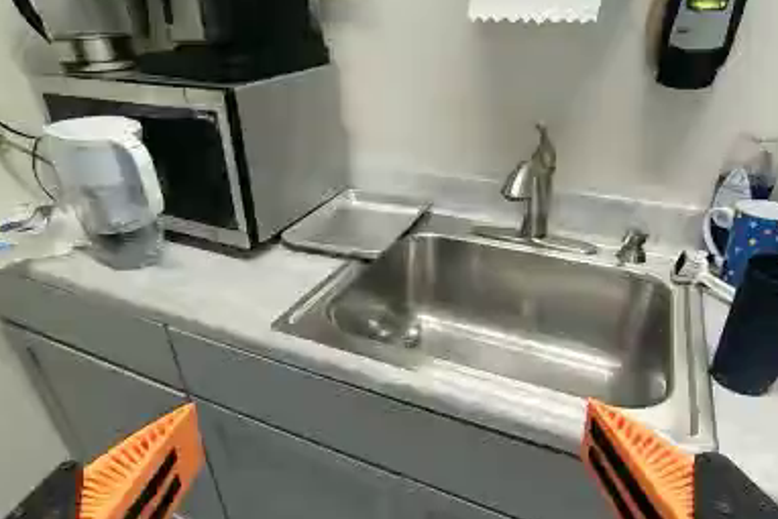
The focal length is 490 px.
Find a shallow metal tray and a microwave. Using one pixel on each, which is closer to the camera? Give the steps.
Shallow metal tray: pixel (357, 222), depth ≈ 103.5 cm
Microwave: pixel (249, 155), depth ≈ 82.8 cm
Depths: 82.8 < 103.5
Answer: microwave
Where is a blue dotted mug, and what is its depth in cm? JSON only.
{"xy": [764, 226], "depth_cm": 74.2}
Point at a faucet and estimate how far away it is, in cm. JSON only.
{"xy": [528, 182], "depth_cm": 77.4}
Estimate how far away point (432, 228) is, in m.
1.037
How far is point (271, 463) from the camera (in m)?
0.885
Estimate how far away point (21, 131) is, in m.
1.020
